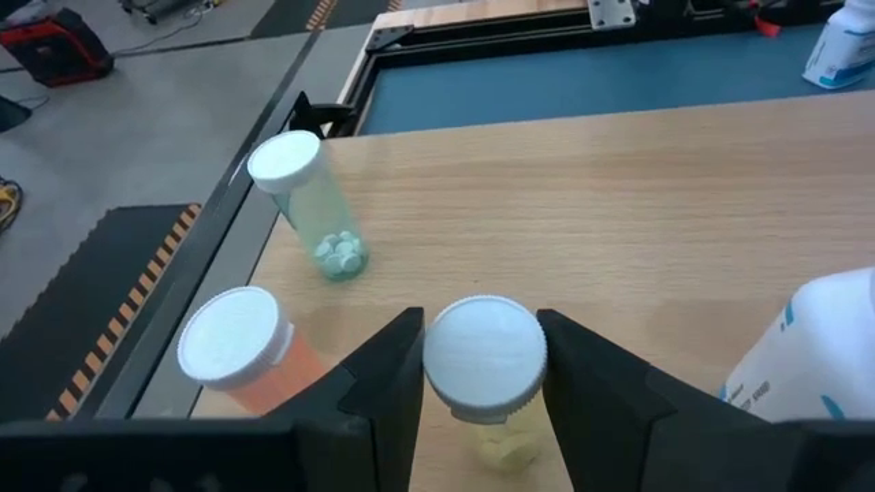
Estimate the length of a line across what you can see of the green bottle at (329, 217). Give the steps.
True size ≈ 6.3 cm
Edge pixels: (270, 138), (365, 264)
Apparent size = √((365 − 270)² + (264 − 138)²) = 158 px
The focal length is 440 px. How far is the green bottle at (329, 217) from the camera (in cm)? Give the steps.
Depth = focal length × true size ÷ apparent size = 440 × 6.3 ÷ 158 = 17.5 cm
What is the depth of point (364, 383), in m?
0.067
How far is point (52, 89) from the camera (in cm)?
285.5
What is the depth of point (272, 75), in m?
2.426
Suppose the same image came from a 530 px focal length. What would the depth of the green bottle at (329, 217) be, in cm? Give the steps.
Depth = focal length × true size ÷ apparent size = 530 × 6.3 ÷ 158 = 21.1 cm
